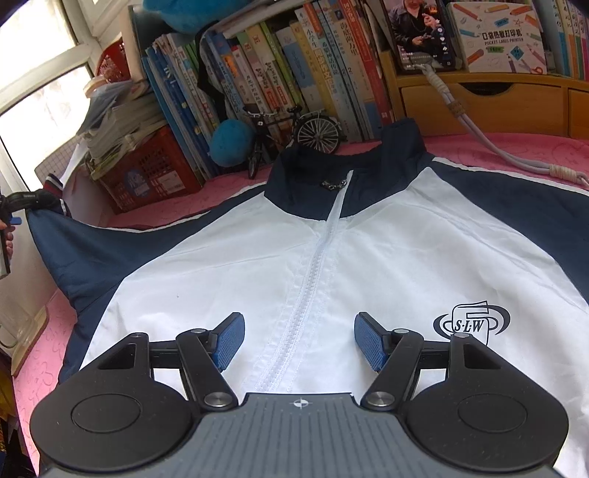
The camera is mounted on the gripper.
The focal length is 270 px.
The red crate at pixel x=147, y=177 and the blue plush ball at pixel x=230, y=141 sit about 256 mm from each other.
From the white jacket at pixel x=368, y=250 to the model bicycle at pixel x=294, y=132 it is 267 mm.
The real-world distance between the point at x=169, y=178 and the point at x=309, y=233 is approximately 388 mm.
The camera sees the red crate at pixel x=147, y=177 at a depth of 513 mm.
